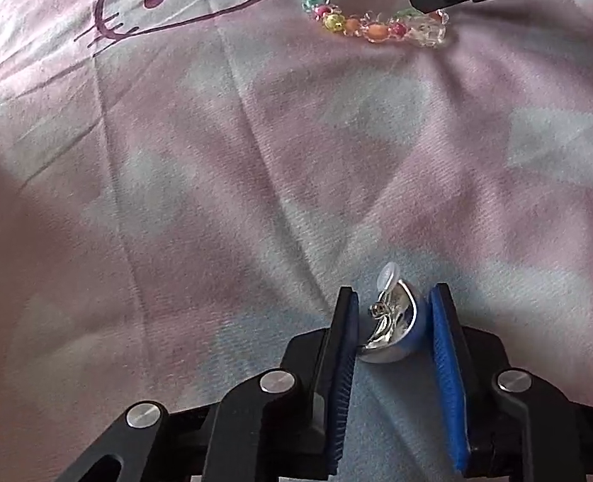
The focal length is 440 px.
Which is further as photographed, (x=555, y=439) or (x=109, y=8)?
(x=109, y=8)

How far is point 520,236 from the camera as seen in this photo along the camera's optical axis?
0.412ft

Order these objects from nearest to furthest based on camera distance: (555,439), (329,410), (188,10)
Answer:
(555,439), (329,410), (188,10)

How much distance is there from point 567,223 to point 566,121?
0.048 metres

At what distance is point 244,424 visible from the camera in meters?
0.073

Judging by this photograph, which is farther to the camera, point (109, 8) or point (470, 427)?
point (109, 8)

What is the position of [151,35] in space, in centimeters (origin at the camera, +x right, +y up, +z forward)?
(-7.9, 10.1, 19.8)

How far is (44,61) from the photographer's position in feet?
0.691

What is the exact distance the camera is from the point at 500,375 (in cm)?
7.7

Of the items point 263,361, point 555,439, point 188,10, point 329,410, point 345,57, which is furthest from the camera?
point 188,10

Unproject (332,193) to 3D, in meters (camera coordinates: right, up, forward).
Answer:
(0.012, 0.016, 0.145)

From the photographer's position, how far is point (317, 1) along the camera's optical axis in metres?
0.187

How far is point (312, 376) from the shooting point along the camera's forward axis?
0.088 m

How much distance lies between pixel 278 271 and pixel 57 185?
0.347ft

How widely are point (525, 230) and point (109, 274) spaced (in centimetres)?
14.0

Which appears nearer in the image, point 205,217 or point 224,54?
point 205,217

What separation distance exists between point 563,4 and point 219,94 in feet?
0.593

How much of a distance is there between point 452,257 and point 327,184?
0.048 metres

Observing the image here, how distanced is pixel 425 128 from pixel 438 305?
0.074 meters

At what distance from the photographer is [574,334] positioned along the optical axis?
107 mm

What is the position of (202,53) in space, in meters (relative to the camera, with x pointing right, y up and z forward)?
(-0.047, 0.084, 0.185)

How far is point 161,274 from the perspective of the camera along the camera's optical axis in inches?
5.46

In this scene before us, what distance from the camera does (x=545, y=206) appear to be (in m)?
0.128
